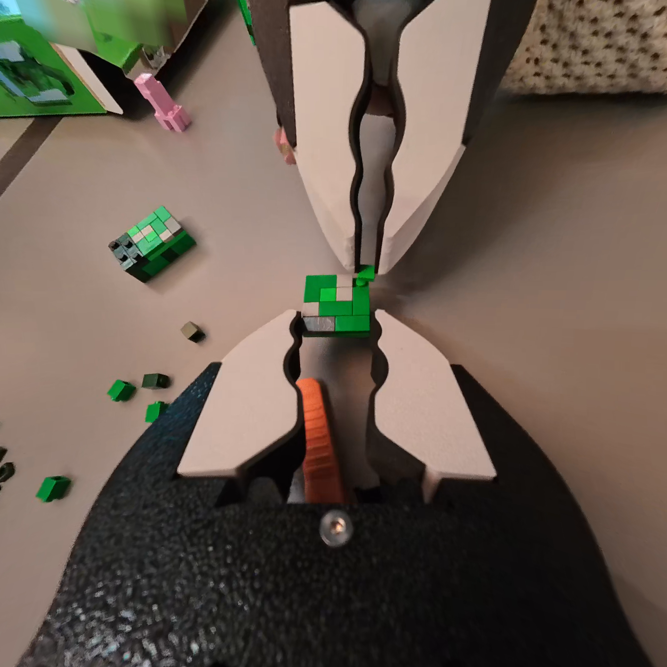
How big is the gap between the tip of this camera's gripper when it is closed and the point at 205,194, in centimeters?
17.0

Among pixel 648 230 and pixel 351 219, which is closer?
pixel 351 219

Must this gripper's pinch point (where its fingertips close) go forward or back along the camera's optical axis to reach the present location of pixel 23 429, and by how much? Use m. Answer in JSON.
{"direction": "forward", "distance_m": 0.033}

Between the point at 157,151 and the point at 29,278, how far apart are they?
155 millimetres

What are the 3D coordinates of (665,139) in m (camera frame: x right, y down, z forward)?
(0.197, -0.115, 0.166)

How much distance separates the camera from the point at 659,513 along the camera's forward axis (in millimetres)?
108

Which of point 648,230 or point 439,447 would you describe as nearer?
point 439,447

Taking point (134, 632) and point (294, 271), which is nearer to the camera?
point (134, 632)

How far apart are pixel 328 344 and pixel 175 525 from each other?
4.52 inches

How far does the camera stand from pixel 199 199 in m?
0.227

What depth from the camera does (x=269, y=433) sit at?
71 millimetres

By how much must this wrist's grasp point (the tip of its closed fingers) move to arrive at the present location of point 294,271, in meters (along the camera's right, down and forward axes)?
(-0.026, -0.032, 0.040)

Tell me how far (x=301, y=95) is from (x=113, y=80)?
30.5cm

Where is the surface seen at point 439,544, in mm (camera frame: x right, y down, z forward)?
(18, 36, 47)

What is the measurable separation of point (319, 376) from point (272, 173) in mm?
170

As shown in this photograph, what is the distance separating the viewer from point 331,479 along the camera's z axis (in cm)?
12.8

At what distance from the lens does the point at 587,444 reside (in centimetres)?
12.0

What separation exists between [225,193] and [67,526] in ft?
0.769

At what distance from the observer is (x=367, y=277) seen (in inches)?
5.30

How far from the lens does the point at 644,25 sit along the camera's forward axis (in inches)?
5.39

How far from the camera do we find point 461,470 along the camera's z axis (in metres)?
0.063

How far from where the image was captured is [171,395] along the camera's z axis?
6.58 inches

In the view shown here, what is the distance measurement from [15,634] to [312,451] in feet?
0.550

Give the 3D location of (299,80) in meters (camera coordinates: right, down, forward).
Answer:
(-0.012, -0.092, 0.102)

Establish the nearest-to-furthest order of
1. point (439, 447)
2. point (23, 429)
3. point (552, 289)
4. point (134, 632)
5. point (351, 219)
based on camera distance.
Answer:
point (134, 632) → point (439, 447) → point (351, 219) → point (552, 289) → point (23, 429)

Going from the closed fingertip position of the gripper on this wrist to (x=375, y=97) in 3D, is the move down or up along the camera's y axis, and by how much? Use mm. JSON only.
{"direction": "up", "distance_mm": 106}

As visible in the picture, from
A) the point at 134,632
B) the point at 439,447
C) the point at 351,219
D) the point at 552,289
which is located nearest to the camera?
the point at 134,632
